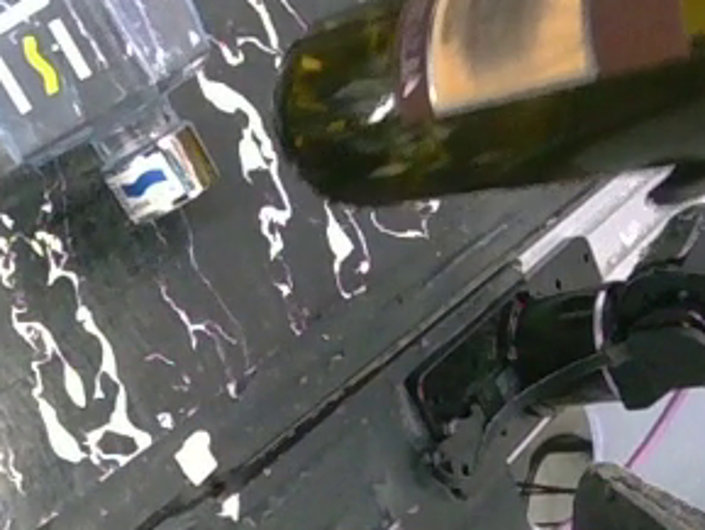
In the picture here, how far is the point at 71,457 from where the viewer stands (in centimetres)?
36.9

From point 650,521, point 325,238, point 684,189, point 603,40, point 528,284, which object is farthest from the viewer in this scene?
point 528,284

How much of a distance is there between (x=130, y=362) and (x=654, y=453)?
41.6 centimetres

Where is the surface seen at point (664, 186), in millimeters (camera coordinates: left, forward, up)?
(-90, 315, 22)

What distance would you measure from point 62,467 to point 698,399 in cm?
51.8

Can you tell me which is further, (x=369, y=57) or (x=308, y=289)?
(x=308, y=289)

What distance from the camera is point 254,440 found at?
44.0cm

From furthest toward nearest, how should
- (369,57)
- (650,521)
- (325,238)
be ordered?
1. (325,238)
2. (369,57)
3. (650,521)

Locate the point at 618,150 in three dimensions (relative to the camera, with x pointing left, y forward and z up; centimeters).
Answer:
(-7.2, 30.0, 3.1)

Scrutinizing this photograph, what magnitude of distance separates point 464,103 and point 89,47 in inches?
4.39

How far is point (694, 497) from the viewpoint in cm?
72.2

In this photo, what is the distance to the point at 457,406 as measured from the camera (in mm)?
535

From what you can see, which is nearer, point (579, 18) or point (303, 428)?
point (579, 18)

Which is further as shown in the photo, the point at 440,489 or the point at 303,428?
the point at 440,489

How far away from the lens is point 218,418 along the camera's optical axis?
426 millimetres

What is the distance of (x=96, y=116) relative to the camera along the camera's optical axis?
322 millimetres

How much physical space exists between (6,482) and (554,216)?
0.404m

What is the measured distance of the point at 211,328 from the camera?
429mm

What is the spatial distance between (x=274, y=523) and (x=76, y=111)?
0.202m

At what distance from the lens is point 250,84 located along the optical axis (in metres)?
0.473

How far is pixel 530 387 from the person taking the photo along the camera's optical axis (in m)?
0.561

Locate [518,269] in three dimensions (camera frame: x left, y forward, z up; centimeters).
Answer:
(-9.3, 61.1, -0.4)
